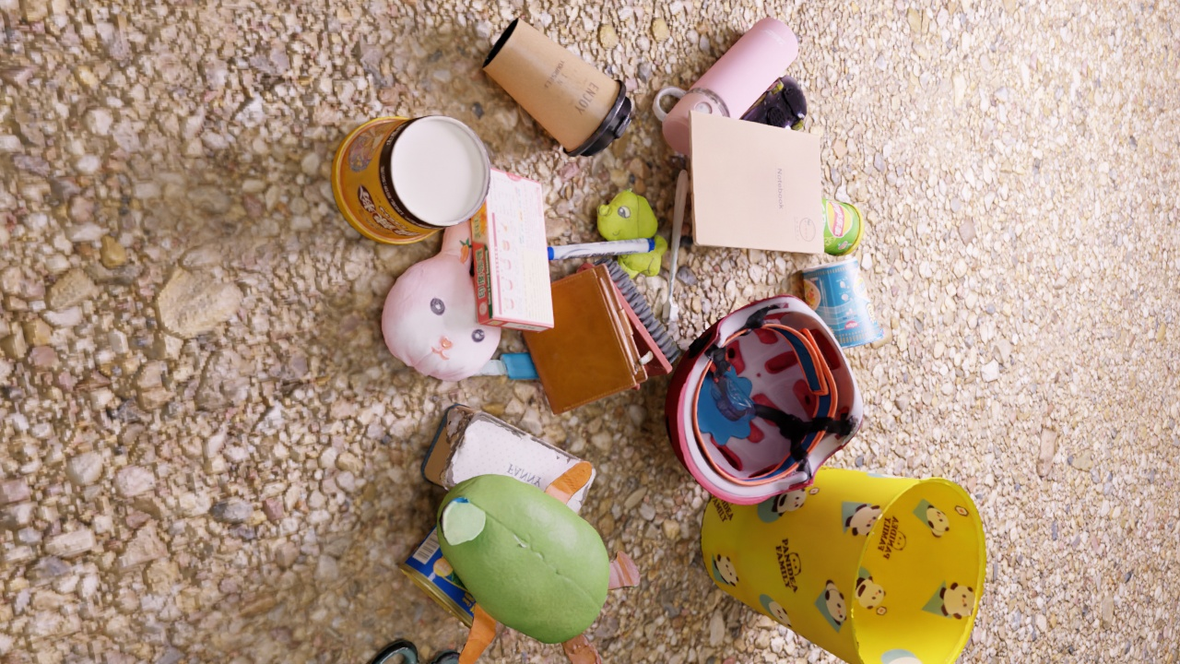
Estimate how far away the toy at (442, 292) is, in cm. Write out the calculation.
Opposite edges: (454, 225), (453, 381)
Physical span parallel to the image plane ≈ 15.1 cm
Span in the image = √((454 − 453)² + (381 − 225)²) = 156 px
Focal length ≈ 850 px
Depth = focal length × physical span / span in the image = 850 × 15.1 / 156 = 82.3 cm
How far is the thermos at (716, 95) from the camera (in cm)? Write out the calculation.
Opposite edges: (662, 132), (796, 36)
Physical span parallel to the image plane ≈ 19.3 cm
Span in the image = √((796 − 662)² + (132 − 36)²) = 165 px
Depth = focal length × physical span / span in the image = 850 × 19.3 / 165 = 99.4 cm
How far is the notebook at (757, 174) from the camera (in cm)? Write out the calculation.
Opposite edges: (758, 123), (758, 249)
Physical span parallel to the image plane ≈ 14.5 cm
Span in the image = 249 − 123 = 126 px
Depth = focal length × physical span / span in the image = 850 × 14.5 / 126 = 97.8 cm
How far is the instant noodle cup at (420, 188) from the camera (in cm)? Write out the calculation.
Opposite edges: (331, 180), (490, 180)
Physical span parallel to the image plane ≈ 14.1 cm
Span in the image = 490 − 331 = 159 px
Depth = focal length × physical span / span in the image = 850 × 14.1 / 159 = 75.4 cm
